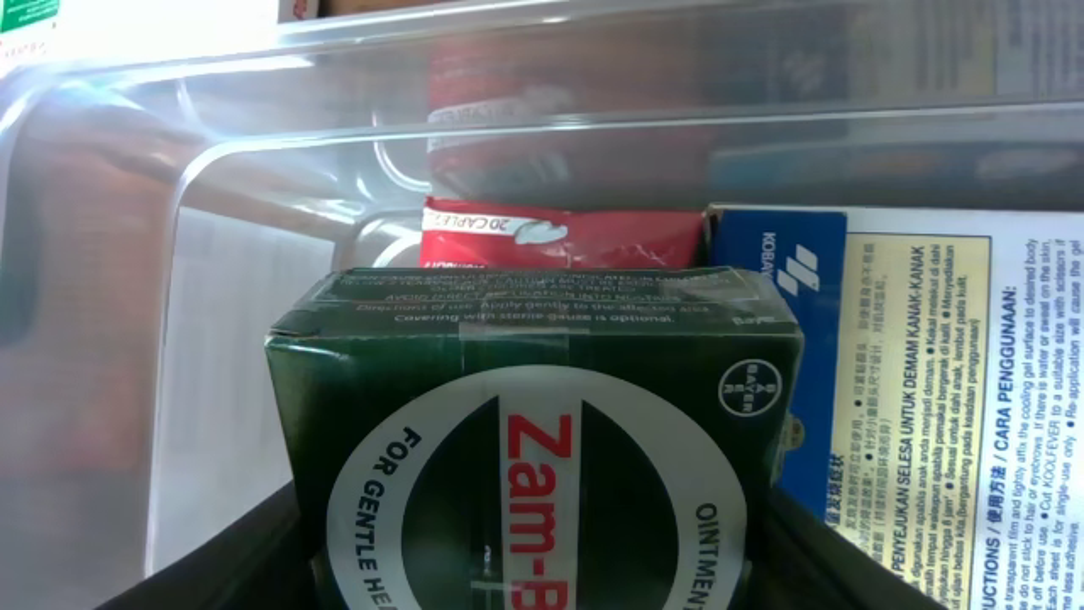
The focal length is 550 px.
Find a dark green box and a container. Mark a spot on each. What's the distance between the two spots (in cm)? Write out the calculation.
Dark green box: at (532, 414), depth ≈ 6.6 cm
Container: at (215, 166), depth ≈ 20.8 cm
Offset across the image ≈ 13.8 cm
Depth offset = 20.8 - 6.6 = 14.2 cm
Total distance = √(offset across the image² + depth offset²) = √(13.8² + 14.2²) = 19.8 cm
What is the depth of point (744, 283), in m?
0.08
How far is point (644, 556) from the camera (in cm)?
7.4
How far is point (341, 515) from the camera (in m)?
0.07
